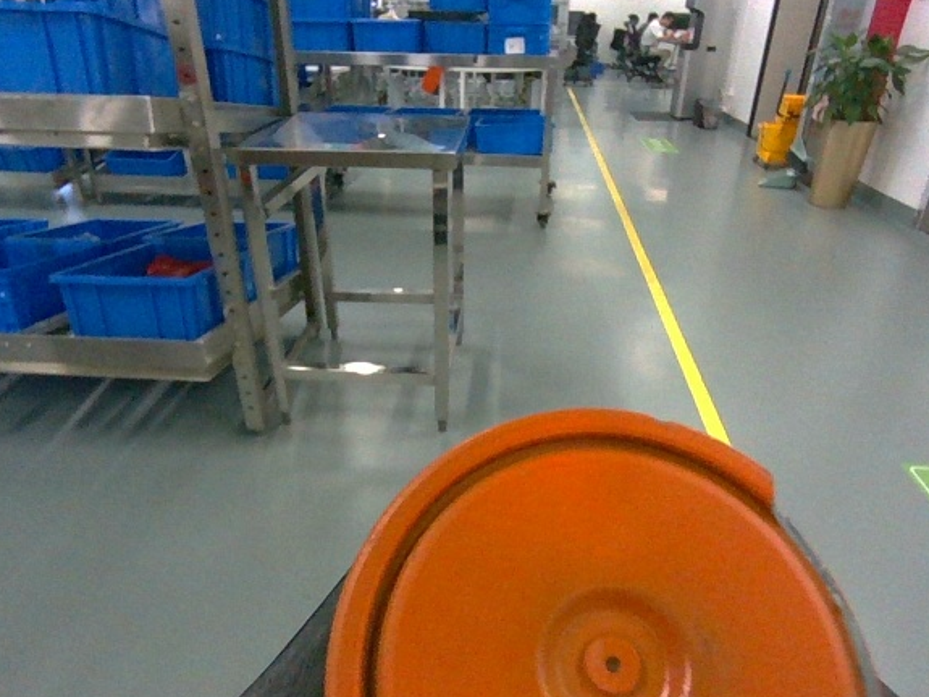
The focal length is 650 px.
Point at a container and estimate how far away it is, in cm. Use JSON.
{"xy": [587, 591], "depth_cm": 7.3}
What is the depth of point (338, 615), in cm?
7.1
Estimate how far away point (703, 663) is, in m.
0.071
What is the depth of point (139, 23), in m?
1.375
